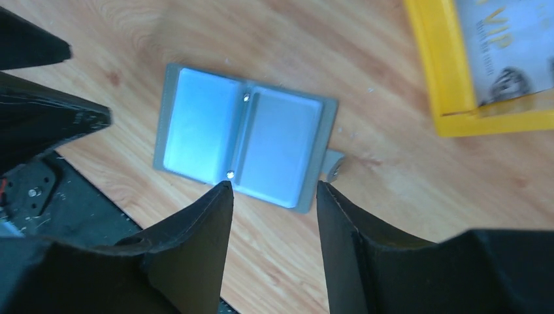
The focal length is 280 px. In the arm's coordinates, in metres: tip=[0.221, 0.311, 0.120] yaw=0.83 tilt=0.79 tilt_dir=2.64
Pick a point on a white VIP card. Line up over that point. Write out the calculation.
White VIP card: pixel (506, 25)
Spot straight below the gripper: (294, 164)
Error right in the picture ≈ 0.147 m
Error up in the picture ≈ 0.101 m
Picture right, in the arm's axes = (cos(yaw), sin(yaw)) = (cos(0.83), sin(0.83)) = (0.675, 0.738)
Picture up, in the arm's axes = (-sin(yaw), cos(yaw)) = (-0.738, 0.675)
Move = error right * picture right + error up * picture up = 0.147 * (0.675, 0.738) + 0.101 * (-0.738, 0.675) = (0.025, 0.177) m
Target = tip + move = (0.221, 0.311) + (0.025, 0.177) = (0.246, 0.488) m
Length of the move = sqrt(0.025^2 + 0.177^2) = 0.179 m
Lined up to begin with (within 0.02 m)? 0.179 >= 0.02, so no
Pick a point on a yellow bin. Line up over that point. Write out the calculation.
Yellow bin: pixel (524, 114)
Spot straight below the gripper: (294, 164)
Error right in the picture ≈ 0.140 m
Error up in the picture ≈ 0.040 m
Picture right, in the arm's axes = (cos(yaw), sin(yaw)) = (cos(0.83), sin(0.83)) = (0.675, 0.738)
Picture up, in the arm's axes = (-sin(yaw), cos(yaw)) = (-0.738, 0.675)
Move = error right * picture right + error up * picture up = 0.140 * (0.675, 0.738) + 0.040 * (-0.738, 0.675) = (0.065, 0.130) m
Target = tip + move = (0.221, 0.311) + (0.065, 0.130) = (0.286, 0.441) m
Length of the move = sqrt(0.065^2 + 0.130^2) = 0.145 m
Lined up to begin with (within 0.02 m)? 0.145 >= 0.02, so no
